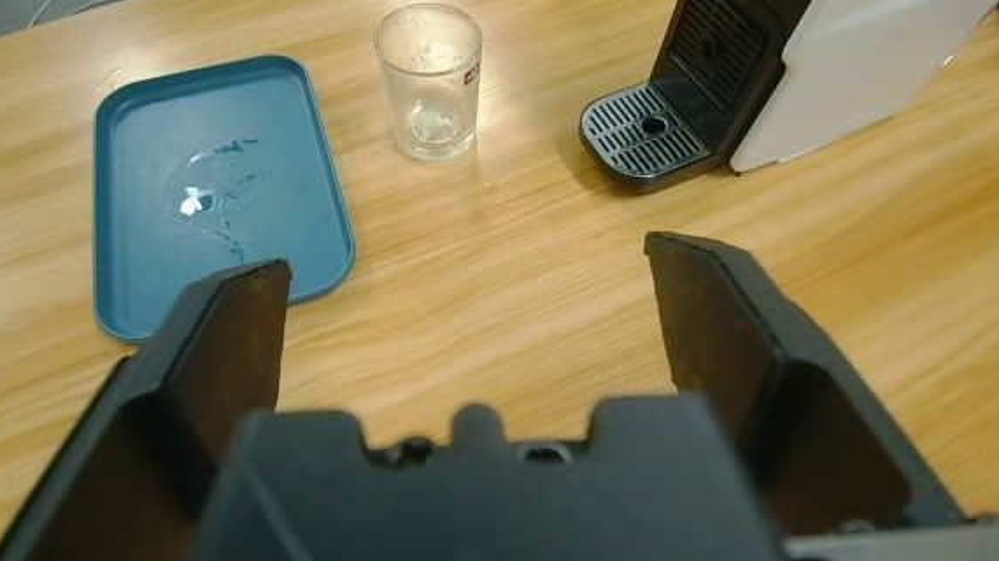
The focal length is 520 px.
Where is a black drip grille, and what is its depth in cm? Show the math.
Pixel: (717, 46)
Endpoints: (687, 74), (737, 11)
Span in pixels = sqrt((737 - 687)^2 + (74 - 11)^2) = 80 px
Real span ≈ 5.4 cm
Depth = focal length * real span / span in pixels = 520 * 5.4 / 80 = 35.1 cm
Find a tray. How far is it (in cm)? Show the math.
Pixel: (214, 165)
Endpoints: (96, 221), (332, 163)
Span in pixels = sqrt((332 - 96)^2 + (221 - 163)^2) = 243 px
Real span ≈ 17.3 cm
Depth = focal length * real span / span in pixels = 520 * 17.3 / 243 = 37.0 cm
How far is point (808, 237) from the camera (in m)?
0.374
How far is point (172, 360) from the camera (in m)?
0.080
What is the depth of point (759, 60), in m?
0.310
